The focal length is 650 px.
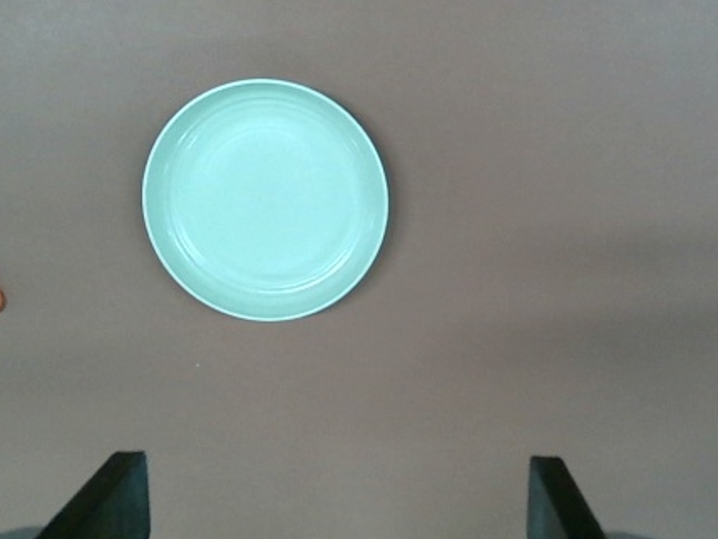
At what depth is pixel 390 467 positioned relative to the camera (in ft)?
2.01

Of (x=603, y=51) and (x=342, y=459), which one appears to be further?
(x=342, y=459)

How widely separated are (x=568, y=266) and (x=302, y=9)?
312mm

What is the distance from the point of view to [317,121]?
524 mm

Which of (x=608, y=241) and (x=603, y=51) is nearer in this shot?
(x=603, y=51)

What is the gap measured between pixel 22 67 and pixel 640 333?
573 millimetres

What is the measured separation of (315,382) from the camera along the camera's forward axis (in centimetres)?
59.4

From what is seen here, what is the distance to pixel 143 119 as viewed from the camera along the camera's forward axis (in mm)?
538

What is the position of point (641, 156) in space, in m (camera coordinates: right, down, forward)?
(0.239, -0.096, 0.533)

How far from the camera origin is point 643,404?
23.19 inches

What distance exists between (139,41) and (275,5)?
0.374 ft

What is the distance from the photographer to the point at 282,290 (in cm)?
56.2

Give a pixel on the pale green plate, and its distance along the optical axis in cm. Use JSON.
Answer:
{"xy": [268, 201], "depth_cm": 54.5}

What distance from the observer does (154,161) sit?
0.52 m

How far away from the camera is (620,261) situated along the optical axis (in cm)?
55.6

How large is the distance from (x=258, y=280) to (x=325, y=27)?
0.22m

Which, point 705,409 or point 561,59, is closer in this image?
point 561,59

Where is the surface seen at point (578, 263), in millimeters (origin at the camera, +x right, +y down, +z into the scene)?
(191, -5, 558)
